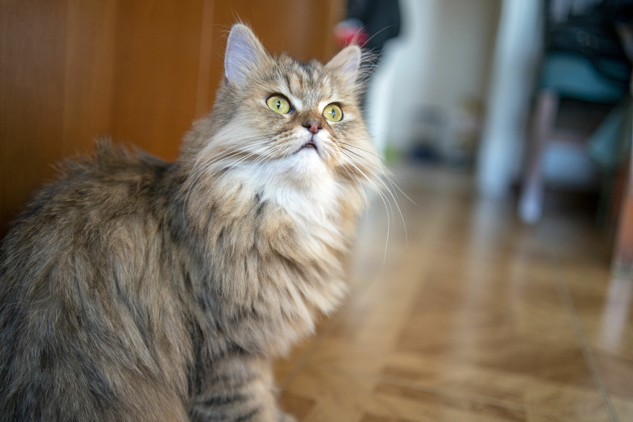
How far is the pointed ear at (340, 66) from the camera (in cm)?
55.6
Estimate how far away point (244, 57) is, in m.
0.523
